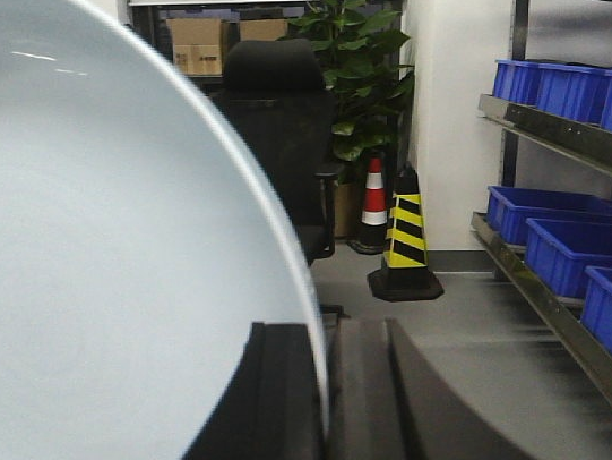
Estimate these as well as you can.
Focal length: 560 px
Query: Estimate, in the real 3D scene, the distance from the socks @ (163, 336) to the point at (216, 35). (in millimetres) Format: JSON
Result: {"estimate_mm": null}
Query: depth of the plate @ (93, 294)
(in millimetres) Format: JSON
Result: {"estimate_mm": 145}
